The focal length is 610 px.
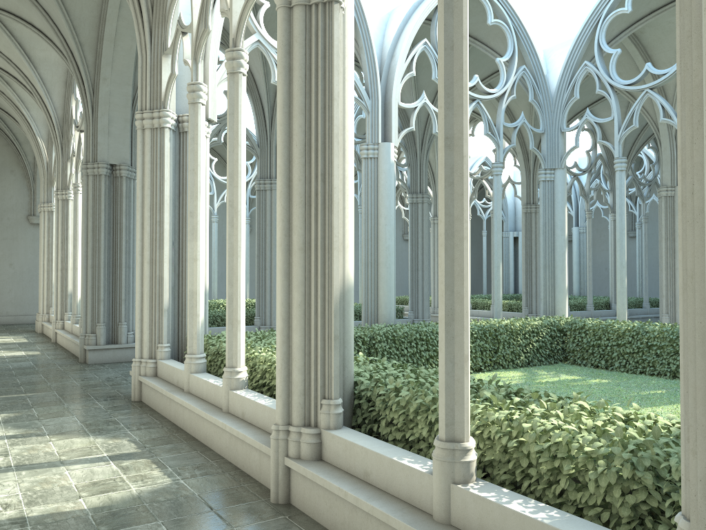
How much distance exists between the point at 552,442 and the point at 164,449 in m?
4.21

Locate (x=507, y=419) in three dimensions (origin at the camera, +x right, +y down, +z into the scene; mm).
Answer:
(1027, 1032, 4076)

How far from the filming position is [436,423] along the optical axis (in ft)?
13.6

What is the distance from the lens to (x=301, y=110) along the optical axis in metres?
4.70

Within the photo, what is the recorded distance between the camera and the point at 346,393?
488 cm

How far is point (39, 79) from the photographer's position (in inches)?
609

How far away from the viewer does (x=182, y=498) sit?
4753mm

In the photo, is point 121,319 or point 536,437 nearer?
point 536,437

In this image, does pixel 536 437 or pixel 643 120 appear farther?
pixel 643 120

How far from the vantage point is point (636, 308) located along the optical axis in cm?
2344

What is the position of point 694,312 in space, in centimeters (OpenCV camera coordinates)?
(126, 18, 226)

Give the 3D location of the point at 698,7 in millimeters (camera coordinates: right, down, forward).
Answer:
(1260, -936, 2228)

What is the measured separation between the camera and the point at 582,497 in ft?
10.2

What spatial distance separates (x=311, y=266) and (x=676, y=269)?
13842 mm

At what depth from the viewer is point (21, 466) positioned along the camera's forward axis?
219 inches

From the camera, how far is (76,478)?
5229 millimetres

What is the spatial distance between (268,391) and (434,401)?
267 cm

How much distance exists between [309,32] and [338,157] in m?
1.01

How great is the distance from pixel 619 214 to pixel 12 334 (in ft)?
56.7

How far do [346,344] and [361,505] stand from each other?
142cm

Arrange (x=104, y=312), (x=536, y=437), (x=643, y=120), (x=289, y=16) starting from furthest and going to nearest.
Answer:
1. (x=643, y=120)
2. (x=104, y=312)
3. (x=289, y=16)
4. (x=536, y=437)

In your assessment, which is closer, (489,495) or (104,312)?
(489,495)

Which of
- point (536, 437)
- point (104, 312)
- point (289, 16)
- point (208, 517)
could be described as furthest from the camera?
point (104, 312)
